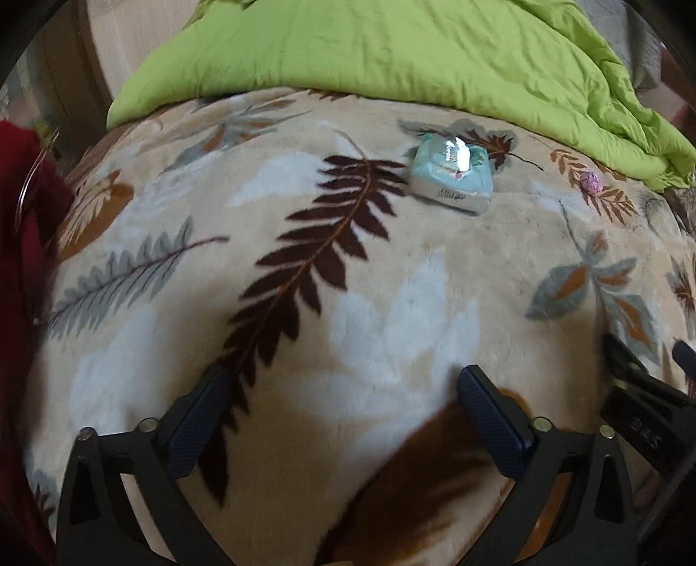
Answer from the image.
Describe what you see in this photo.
A beige blanket with brown, grey and white leaf designs is spread out under a dark gripper. A small teal and white packet and a tiny pink item lie on it toward the far side. A bright green cover is bunched across the back, and some dark red fabric is at the left edge.
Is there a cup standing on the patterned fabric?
No, there isn't.
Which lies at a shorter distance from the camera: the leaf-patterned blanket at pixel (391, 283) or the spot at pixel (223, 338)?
Looks like the spot at pixel (223, 338).
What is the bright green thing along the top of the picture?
A green quilt or blanket
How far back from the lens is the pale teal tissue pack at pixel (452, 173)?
The pale teal tissue pack at pixel (452, 173) sits about 14.3 cm away.
